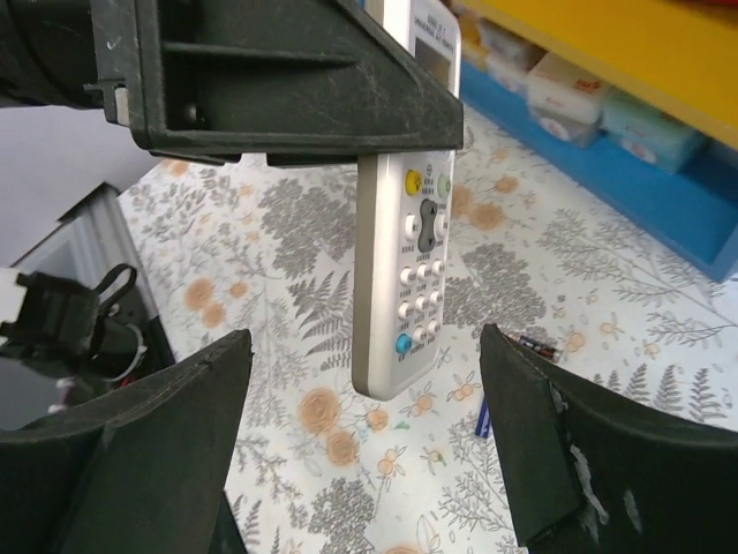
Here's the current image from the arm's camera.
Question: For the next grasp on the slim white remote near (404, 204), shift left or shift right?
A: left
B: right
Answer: B: right

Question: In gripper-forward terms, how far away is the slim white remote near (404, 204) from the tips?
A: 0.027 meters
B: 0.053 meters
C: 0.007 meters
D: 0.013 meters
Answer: A: 0.027 meters

